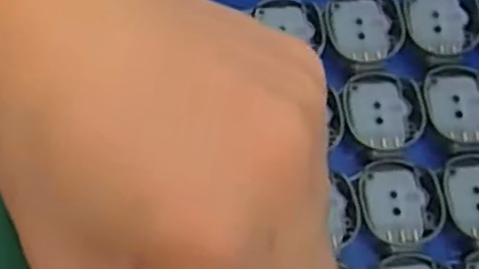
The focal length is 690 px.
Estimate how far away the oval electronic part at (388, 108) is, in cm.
22.6
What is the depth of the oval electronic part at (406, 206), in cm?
21.8
